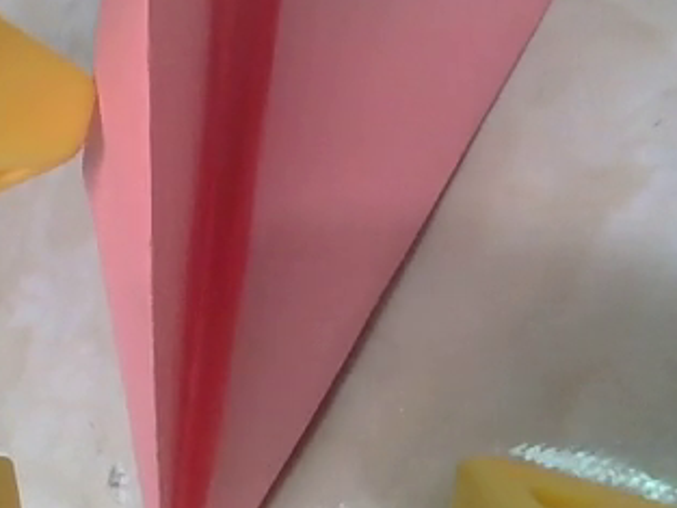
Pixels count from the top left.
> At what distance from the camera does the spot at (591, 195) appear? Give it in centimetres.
The depth is 14.5 centimetres.
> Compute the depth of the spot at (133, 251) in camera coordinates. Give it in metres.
Approximately 0.120 metres.
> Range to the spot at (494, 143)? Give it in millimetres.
I'd say 156 millimetres.
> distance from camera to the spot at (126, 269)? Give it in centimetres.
12.4 centimetres.
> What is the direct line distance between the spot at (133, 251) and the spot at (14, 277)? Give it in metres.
About 0.112 metres.
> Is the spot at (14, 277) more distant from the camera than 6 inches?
yes
